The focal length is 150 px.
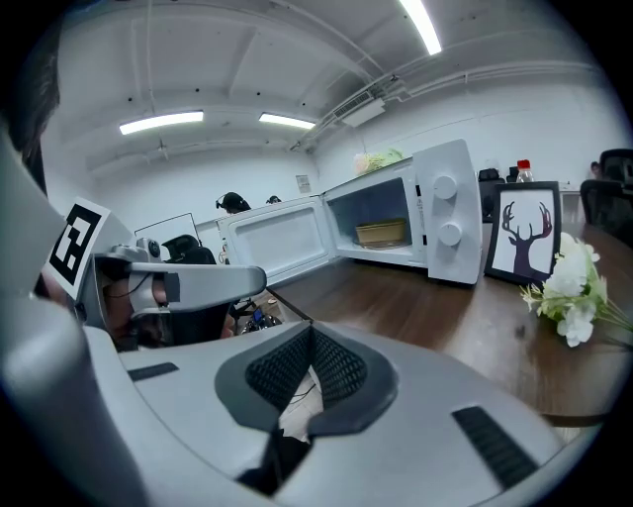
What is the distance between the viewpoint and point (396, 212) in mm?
543

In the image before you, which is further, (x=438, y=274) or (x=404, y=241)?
(x=404, y=241)

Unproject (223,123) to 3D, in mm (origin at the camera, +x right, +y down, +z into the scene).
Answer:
(-1923, -2617, 2222)

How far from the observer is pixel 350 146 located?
347.9cm

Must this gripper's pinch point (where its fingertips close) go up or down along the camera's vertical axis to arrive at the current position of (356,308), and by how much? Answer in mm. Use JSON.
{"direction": "down", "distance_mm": 60}

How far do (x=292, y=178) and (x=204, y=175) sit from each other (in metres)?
2.293

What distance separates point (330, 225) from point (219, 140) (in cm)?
376.6

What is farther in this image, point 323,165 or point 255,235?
point 323,165

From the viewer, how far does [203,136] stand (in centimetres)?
228.2

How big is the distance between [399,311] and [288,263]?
1.181 feet

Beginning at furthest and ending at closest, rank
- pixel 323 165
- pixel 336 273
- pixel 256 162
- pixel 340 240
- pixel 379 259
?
pixel 323 165
pixel 256 162
pixel 340 240
pixel 336 273
pixel 379 259

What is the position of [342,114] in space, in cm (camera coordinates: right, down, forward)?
(56.8, -294.2, 255.4)

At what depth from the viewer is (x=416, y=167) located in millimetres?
215

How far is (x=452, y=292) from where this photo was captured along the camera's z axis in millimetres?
213

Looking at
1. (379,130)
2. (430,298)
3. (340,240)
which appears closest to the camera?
(430,298)

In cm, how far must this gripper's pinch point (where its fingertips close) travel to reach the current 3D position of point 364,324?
16.5

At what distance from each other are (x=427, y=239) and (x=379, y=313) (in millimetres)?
168

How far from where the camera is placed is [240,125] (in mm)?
2478

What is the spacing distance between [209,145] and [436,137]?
15.561 feet

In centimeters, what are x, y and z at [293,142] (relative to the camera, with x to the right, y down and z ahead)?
(-65.0, -303.9, 364.5)

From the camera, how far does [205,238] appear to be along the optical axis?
108.71 inches

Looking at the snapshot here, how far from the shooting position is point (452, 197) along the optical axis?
0.590ft

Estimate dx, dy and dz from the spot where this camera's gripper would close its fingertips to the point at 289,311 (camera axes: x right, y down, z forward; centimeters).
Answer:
(-6.8, 11.6, 28.6)

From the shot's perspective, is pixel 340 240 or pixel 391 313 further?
pixel 340 240

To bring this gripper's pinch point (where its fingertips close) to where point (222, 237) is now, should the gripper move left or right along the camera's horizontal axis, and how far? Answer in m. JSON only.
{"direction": "left", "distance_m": 0.270}

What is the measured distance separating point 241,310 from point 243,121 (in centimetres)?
360.4

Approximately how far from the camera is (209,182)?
2.755 meters
